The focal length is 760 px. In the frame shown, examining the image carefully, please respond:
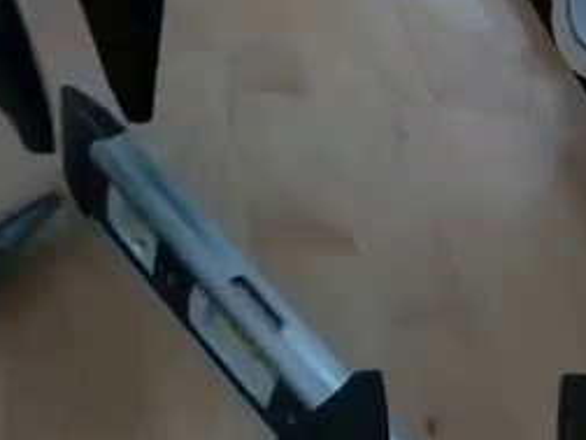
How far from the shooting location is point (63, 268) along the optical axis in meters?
0.28

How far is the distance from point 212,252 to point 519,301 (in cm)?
13.7

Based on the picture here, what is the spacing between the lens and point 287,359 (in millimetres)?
227

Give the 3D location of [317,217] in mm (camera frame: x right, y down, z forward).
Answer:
(11, -1, 320)

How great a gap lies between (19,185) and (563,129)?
10.66 inches

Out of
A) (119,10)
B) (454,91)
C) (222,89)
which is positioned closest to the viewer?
(119,10)

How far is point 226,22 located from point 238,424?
0.23 m

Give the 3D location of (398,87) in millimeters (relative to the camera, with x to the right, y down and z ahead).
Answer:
(56, -69, 397)

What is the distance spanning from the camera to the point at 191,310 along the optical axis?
25.8 cm

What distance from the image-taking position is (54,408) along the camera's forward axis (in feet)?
0.80

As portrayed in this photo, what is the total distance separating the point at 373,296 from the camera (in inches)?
11.66

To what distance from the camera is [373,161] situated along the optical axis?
352 mm

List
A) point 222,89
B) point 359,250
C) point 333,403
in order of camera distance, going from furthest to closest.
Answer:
1. point 222,89
2. point 359,250
3. point 333,403

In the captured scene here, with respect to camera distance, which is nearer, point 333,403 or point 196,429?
point 333,403

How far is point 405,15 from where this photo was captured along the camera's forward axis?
447mm

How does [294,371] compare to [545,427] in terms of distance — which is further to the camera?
[545,427]

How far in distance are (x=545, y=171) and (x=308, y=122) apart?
4.79 inches

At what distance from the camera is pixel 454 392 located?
27.1 centimetres

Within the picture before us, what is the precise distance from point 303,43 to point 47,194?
0.17 meters

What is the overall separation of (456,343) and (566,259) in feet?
0.27

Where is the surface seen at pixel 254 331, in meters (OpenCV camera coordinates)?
(-0.011, 0.034, 0.233)

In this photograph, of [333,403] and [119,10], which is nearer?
[333,403]

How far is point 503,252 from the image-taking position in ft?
1.07
